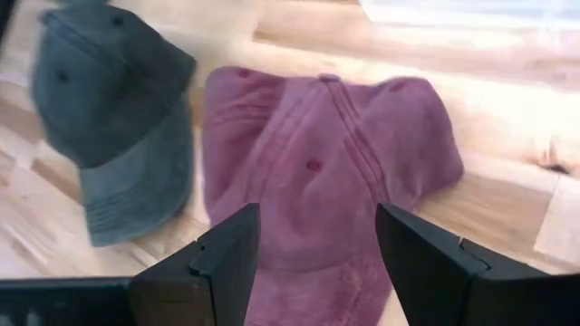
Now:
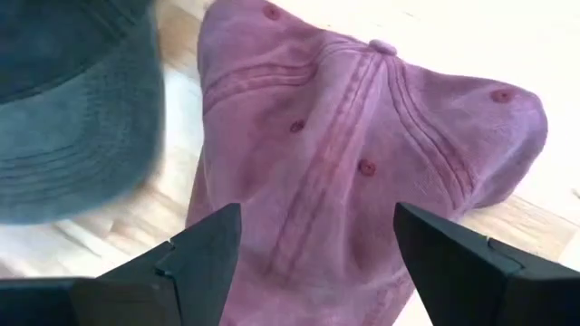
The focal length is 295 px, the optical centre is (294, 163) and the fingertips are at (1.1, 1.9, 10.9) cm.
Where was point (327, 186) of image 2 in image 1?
[267, 176]
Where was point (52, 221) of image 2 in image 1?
[123, 240]
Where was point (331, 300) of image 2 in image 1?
[293, 274]
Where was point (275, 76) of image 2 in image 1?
[245, 113]
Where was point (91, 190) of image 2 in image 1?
[147, 217]
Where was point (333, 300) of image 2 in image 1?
[294, 274]
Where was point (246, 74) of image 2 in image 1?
[223, 114]
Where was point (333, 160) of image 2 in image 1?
[272, 157]
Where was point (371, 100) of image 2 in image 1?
[310, 114]
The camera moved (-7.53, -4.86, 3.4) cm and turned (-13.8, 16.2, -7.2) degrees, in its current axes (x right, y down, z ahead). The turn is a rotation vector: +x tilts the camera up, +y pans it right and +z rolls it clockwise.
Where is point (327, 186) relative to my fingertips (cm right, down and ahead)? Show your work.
Match in image 1: (267, 176)
Lens distortion: small
With the camera's turn undone = (267, 176) rotated by (13.8, -16.2, 7.2) degrees = (180, 93)
Shift in x = 180 - 327 = -147 px
Pixels from centre = 180 - 294 = -114 px
Depth = (focal length · move right - pixels from centre · move ahead) / shift = (295 · (-7.53) - (-114) · 3.4) / (-147) = (-2221.35 - (-387.6)) / (-147) = -1833.75 / (-147) = 12.5 cm
Right of the camera = (x - centre x) · depth / focal length = (327 - 294) · 12.5 / 295 = 1.4 cm
Down from the camera = (y - centre y) · depth / focal length = (186 - 163) · 12.5 / 295 = 1.0 cm
Offset = (right, down, depth) - fingertips = (1.4, 1.0, 12.5) - (1.1, 1.9, 10.9) = (0.3, -0.9, 1.6) cm
If I closed now, would that point be between the fingertips? no
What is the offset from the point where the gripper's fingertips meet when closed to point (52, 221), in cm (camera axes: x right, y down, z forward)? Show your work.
Match in image 1: (123, 240)
Lens distortion: small
With the camera's turn undone = (123, 240) rotated by (13.8, -16.2, 7.2) degrees = (-13, 144)
Shift in y = 144 - 221 = -77 px
Pixels from centre = 144 - 163 = -19 px
Depth = (focal length · move down - pixels from centre · move ahead) / shift = (295 · (-4.86) - (-19) · 3.4) / (-77) = (-1433.7 - (-64.6)) / (-77) = -1369.1 / (-77) = 17.8 cm
Right of the camera ≈ -14.9 cm
Down from the camera ≈ 3.6 cm
Offset = (right, down, depth) - fingertips = (-14.9, 3.6, 17.8) - (1.1, 1.9, 10.9) = (-16.0, 1.7, 6.9) cm
If I closed now, would that point be between the fingertips? no
